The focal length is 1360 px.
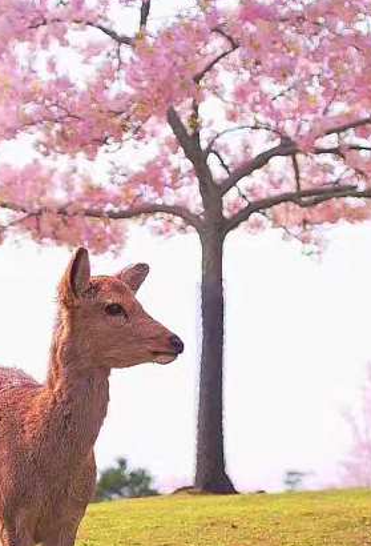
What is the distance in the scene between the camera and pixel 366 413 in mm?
41801

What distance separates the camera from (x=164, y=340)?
259 inches

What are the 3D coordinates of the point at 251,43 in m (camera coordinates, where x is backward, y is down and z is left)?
(-20.17, -3.39, -0.98)

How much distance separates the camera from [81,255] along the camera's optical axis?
666 cm

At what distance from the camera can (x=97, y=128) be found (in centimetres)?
2014

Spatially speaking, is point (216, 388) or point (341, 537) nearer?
point (341, 537)

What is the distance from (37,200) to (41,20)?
2.85 metres

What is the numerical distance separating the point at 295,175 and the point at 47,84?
499 centimetres

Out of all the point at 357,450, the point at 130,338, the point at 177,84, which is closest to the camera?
the point at 130,338

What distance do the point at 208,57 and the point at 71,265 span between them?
15478mm

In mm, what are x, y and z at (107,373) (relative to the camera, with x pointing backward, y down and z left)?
(-6882, 510, 398)

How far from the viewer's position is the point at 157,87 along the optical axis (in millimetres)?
19524

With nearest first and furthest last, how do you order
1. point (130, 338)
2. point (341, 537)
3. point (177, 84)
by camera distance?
point (130, 338), point (341, 537), point (177, 84)

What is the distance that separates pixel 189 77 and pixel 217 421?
17.1ft

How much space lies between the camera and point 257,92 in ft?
71.9

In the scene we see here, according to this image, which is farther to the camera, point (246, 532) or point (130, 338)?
point (246, 532)

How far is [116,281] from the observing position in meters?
6.78

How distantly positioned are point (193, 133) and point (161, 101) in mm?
2365

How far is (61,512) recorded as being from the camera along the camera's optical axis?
7002mm

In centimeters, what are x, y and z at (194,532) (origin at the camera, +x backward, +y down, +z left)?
(-1550, 295, -11)

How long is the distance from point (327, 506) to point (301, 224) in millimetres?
7642

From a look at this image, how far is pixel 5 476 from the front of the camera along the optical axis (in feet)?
22.9
